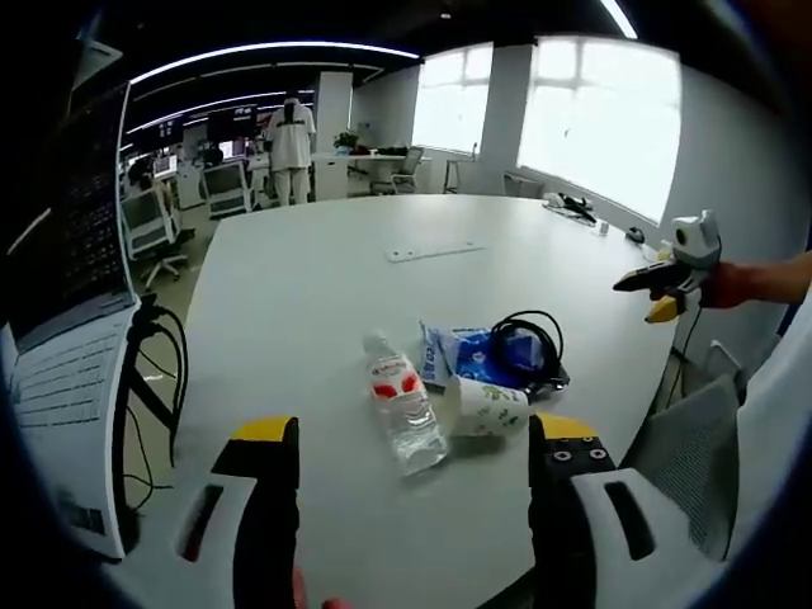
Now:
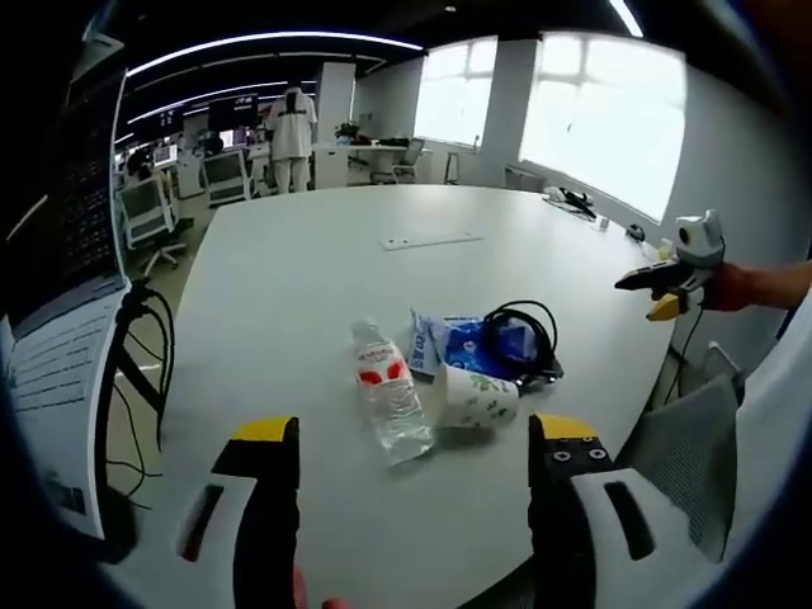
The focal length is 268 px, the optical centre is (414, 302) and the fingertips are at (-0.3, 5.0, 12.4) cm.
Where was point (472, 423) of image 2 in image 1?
[485, 431]
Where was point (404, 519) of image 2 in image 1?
[420, 526]
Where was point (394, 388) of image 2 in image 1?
[408, 401]
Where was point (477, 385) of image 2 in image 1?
[489, 395]
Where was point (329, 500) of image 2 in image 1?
[339, 507]
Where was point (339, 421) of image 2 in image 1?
[353, 433]
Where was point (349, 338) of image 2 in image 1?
[360, 351]
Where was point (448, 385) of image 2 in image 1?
[461, 396]
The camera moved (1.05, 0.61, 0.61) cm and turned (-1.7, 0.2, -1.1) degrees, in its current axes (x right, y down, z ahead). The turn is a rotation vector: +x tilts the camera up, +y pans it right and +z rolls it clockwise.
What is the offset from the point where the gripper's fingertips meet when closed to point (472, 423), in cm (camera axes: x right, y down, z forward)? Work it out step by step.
In image 1: (485, 431)
Lens distortion: too large to triangulate
Depth by eye ≈ 23.6 cm
Right of the camera ≈ 5.6 cm
Down from the camera ≈ 11.7 cm
Offset = (right, down, depth) - fingertips = (5.6, 11.7, 23.6) - (-0.3, 5.0, 12.4) = (5.9, 6.7, 11.2) cm
Between the fingers? no
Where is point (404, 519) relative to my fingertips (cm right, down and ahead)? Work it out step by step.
In image 1: (420, 526)
Lens distortion: too large to triangulate
Depth by eye ≈ 18.1 cm
Right of the camera ≈ -0.9 cm
Down from the camera ≈ 19.5 cm
Offset = (right, down, depth) - fingertips = (-0.9, 19.5, 18.1) - (-0.3, 5.0, 12.4) = (-0.6, 14.5, 5.7) cm
Between the fingers? no
